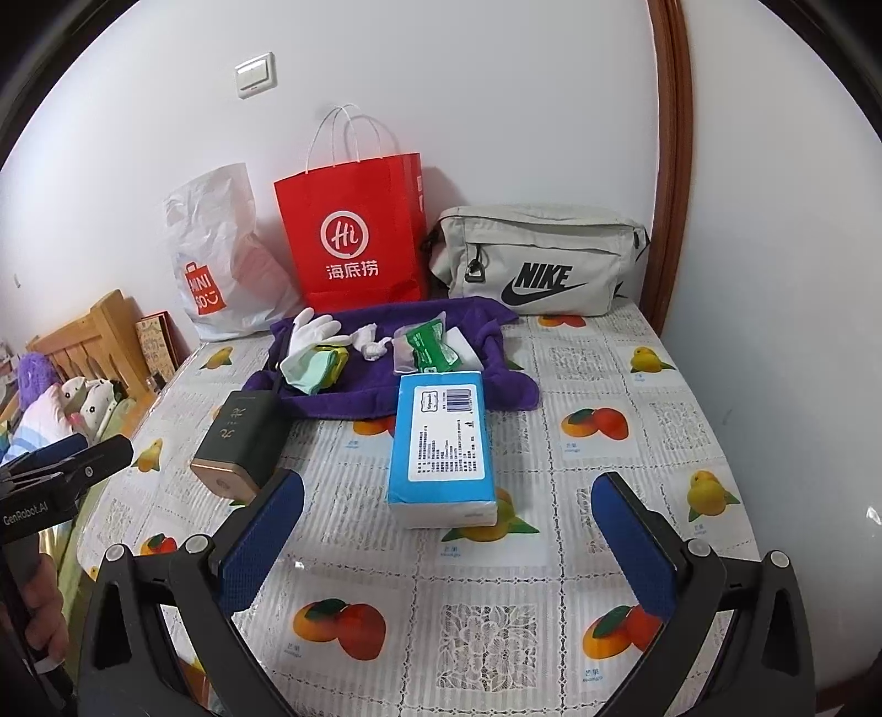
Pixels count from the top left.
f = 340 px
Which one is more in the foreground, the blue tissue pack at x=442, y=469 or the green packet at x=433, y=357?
the blue tissue pack
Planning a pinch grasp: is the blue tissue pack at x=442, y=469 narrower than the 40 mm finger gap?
no
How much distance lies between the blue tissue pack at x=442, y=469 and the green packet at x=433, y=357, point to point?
17.8 cm
